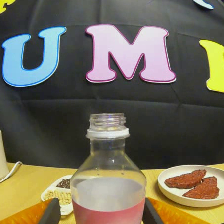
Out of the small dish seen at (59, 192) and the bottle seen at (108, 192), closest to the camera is the bottle.
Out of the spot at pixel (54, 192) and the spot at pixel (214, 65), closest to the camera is the spot at pixel (54, 192).
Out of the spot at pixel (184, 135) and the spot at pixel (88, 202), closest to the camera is the spot at pixel (88, 202).
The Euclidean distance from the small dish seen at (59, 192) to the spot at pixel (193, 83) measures 0.621 m.
